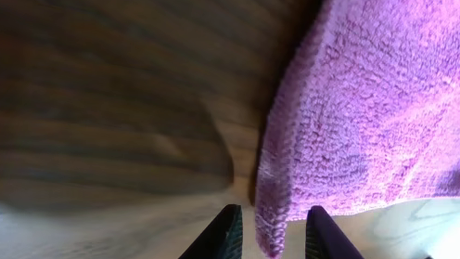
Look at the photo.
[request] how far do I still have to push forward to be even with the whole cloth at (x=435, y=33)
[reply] 6.2 cm
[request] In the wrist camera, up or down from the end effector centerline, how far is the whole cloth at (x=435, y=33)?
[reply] up by 4.6 cm
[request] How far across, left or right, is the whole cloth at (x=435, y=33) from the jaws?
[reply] right by 7.2 cm
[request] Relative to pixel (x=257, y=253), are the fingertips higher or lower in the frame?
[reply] higher
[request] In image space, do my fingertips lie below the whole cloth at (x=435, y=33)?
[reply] yes
